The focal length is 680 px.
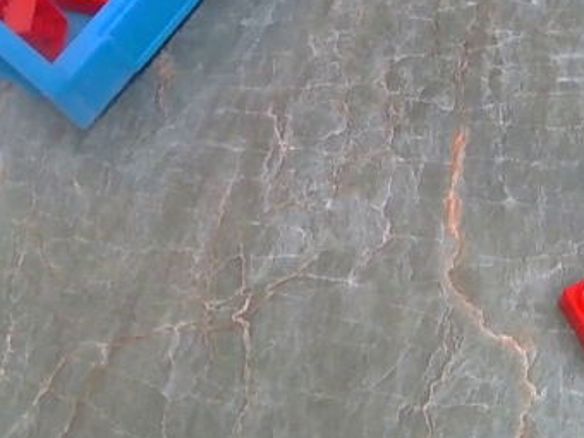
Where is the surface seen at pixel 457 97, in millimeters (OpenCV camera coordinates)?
(81, -59, 325)

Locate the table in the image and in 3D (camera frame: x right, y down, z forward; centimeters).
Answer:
(267,241), at (-1.2, 1.0, 32.1)

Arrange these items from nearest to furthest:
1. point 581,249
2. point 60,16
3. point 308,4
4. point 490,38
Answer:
point 581,249 → point 490,38 → point 308,4 → point 60,16

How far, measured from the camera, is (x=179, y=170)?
0.347 metres

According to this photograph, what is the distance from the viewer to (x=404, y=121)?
32.7cm

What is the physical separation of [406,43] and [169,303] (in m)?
0.176

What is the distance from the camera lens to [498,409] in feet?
0.888

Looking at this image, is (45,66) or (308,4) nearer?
(45,66)

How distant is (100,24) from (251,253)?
0.133 meters

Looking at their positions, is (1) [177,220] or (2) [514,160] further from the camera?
(1) [177,220]

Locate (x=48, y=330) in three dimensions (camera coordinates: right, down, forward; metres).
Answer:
(-0.118, 0.054, 0.331)

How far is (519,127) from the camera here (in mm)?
312

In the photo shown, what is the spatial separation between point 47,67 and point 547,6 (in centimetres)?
24.6

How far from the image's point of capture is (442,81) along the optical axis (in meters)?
0.331

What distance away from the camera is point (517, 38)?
0.330 meters

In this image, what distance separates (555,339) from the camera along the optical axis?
0.903 ft

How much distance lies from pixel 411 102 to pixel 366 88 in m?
0.024

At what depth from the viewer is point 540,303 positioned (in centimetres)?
28.2
